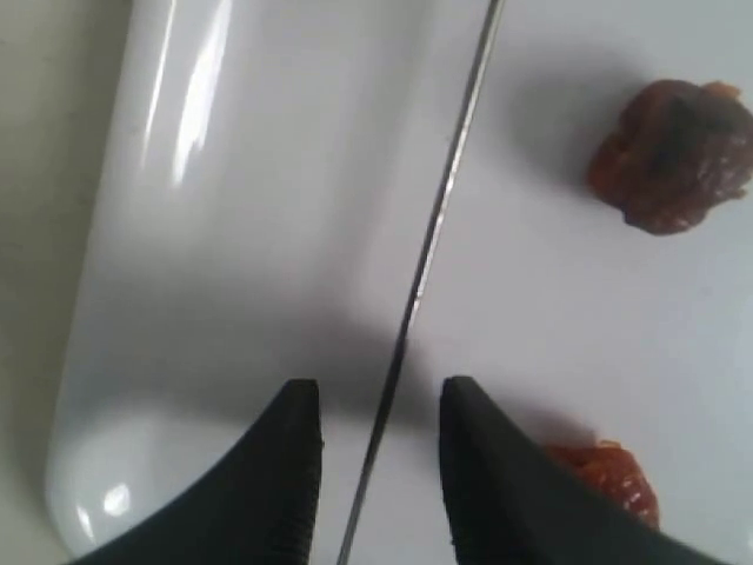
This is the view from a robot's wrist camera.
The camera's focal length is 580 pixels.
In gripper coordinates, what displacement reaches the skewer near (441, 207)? Right by 1.2 cm, up by 4.2 cm, forward by 1.5 cm
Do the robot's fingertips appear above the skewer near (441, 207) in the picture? Nope
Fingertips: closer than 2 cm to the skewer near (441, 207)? Nope
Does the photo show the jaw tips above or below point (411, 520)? Above
